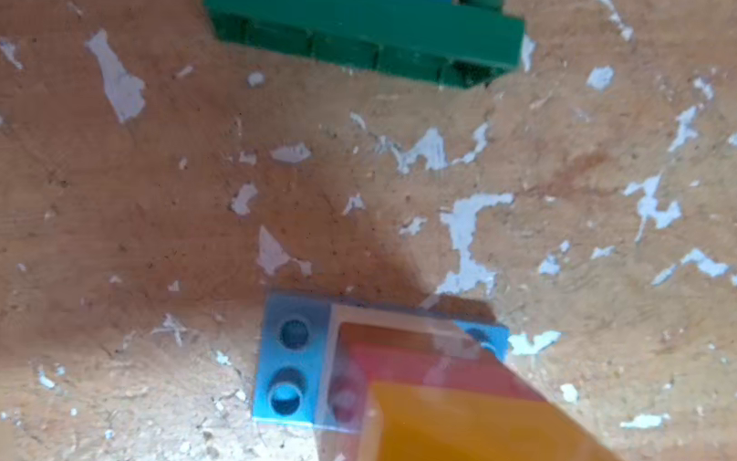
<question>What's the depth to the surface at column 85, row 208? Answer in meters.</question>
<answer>around 0.150 m</answer>
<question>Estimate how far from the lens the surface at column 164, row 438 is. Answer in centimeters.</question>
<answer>around 15.6 cm</answer>
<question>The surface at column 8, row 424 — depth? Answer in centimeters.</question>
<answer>around 14.9 cm</answer>
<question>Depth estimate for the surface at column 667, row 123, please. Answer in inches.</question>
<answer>around 6.9 in</answer>
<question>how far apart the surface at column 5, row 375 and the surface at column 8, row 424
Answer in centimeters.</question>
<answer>around 1.2 cm</answer>
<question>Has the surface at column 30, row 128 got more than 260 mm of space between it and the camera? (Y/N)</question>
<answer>N</answer>
